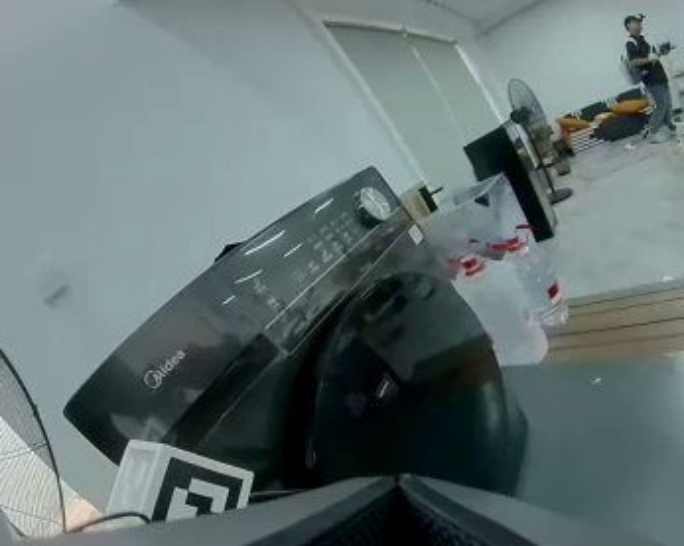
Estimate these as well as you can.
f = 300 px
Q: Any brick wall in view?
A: No.
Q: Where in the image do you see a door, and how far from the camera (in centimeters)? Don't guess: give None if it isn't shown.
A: (409, 385), 41 cm
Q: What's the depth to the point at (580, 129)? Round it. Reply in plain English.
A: Along the camera's viewing axis, the point at (580, 129) is 397 cm out.
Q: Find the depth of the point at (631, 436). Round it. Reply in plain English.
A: In this image, the depth of the point at (631, 436) is roughly 46 cm.
